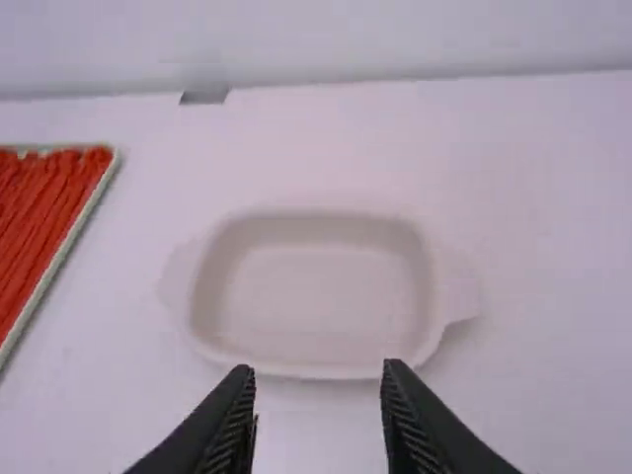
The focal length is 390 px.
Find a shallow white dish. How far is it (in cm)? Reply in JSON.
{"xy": [312, 293], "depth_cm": 33.0}
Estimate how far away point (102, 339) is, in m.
0.324
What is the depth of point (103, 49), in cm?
52.3
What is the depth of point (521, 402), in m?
0.263
